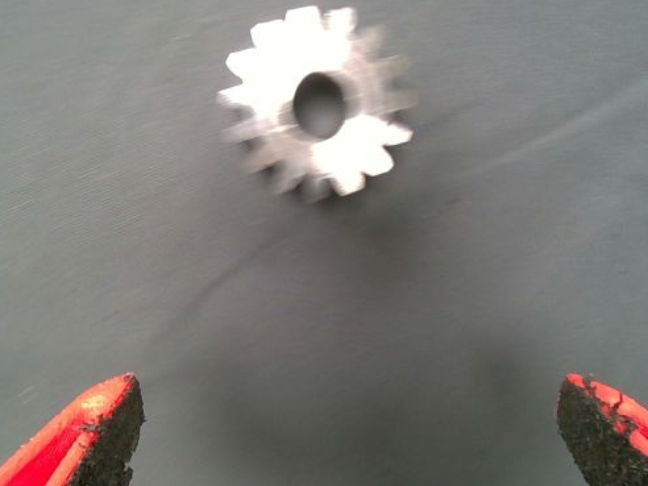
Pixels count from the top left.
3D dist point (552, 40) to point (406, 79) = 4.1 cm
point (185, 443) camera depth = 15.6 cm
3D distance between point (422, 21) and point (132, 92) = 7.8 cm
